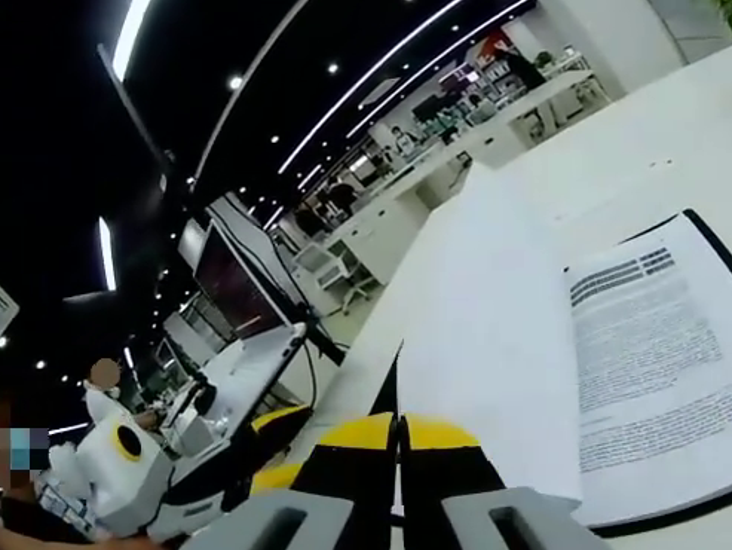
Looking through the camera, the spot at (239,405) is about 18.9 in away.
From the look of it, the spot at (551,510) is 1.7 in from the camera.
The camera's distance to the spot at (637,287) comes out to 8.7 in.
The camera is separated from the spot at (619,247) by 10.9 in.
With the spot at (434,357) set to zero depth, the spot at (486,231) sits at 8.8 in.
